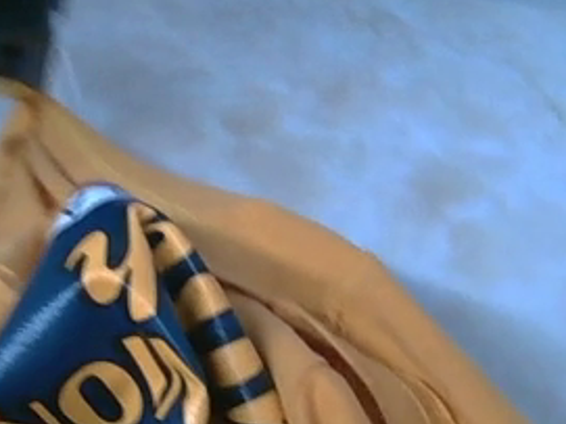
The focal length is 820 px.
<question>Assess if point 266,247 is at a larger distance from the camera than point 174,155. Answer in JSON.</question>
<answer>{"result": false}</answer>
<question>Based on this photo, what's the distance between point 174,155 and point 268,262 in millimeters? Answer in JSON.</question>
<answer>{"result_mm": 249}</answer>
<question>Which is nearer to us in this shot, point 157,318 or point 314,132? Answer in JSON.</question>
<answer>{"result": "point 157,318"}</answer>
<question>Give an estimate of the distance between point 266,247 and point 314,132. (Unit: millimeters) Answer in JSON.</question>
<answer>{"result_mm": 247}</answer>
<question>Point 564,328 is how far from the camera in millimeters? Answer in JSON.</question>
<answer>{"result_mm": 382}</answer>
<question>Which is nearer to us in this shot, point 268,262 or point 464,266? Answer in JSON.</question>
<answer>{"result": "point 268,262"}</answer>
<question>How far is it from point 464,266 over to point 564,328 in millimeters? Answer in JSON.</question>
<answer>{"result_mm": 58}</answer>
